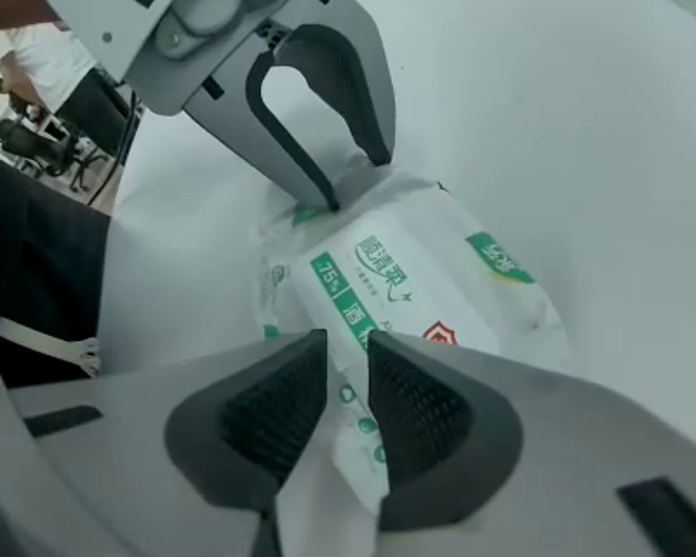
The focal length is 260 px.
Q: For the spot at (392, 94) and the spot at (242, 35), whose distance to the camera is larger? Tell me briefly.
A: The spot at (392, 94), by depth.
Q: Give me the direct distance from the spot at (524, 171) to the spot at (239, 60). Tell me briefly.
A: About 7.0 inches.
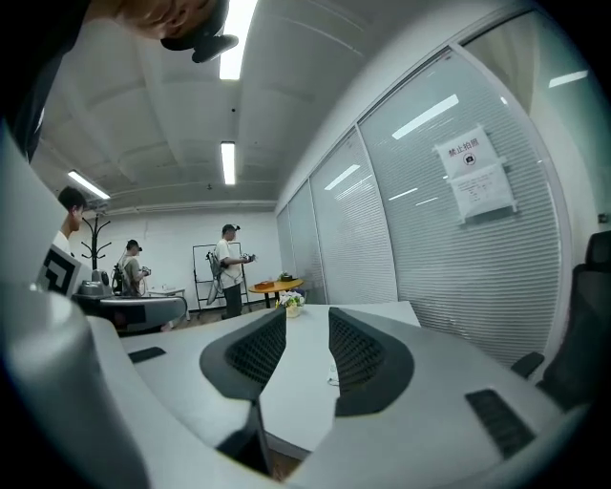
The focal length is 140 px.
Q: For the spot at (348, 201) and the spot at (405, 162), whose distance to the camera is larger? Tell me briefly.
A: The spot at (348, 201), by depth.
Q: Give me the direct distance from the spot at (222, 119) to the spot at (233, 300). Tell me briefly.
A: About 134.3 inches.
